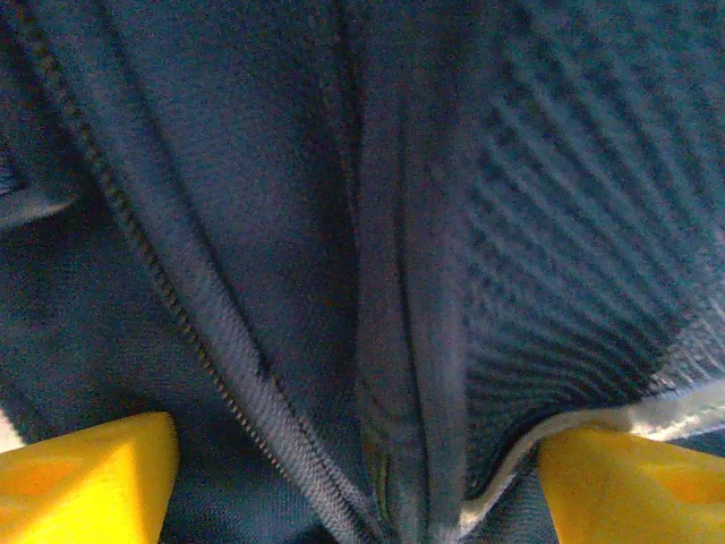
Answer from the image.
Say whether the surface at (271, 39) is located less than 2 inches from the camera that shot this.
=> No
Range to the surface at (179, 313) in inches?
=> The camera is 3.1 inches from the surface at (179, 313).
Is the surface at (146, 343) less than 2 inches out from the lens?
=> No
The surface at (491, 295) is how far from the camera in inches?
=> 2.7 inches, roughly.
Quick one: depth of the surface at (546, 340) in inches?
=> 2.9 inches or so.
